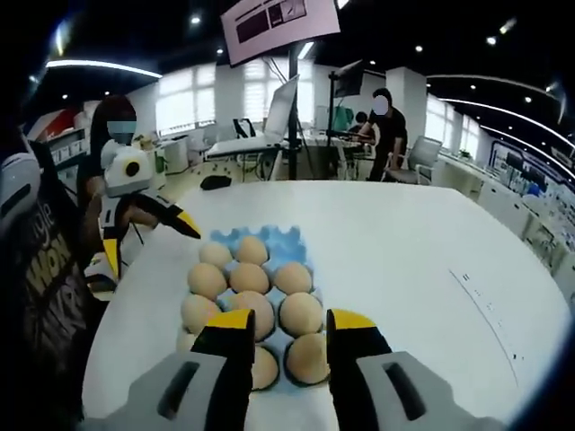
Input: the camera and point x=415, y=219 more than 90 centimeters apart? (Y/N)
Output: N
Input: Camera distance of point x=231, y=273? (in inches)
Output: 7.6 inches
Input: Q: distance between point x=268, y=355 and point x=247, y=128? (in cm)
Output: 255.0 centimeters
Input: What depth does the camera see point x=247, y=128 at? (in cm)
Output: 223.4 centimeters
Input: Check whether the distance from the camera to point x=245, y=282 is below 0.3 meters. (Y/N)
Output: Y
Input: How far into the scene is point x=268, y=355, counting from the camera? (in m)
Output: 0.123 meters
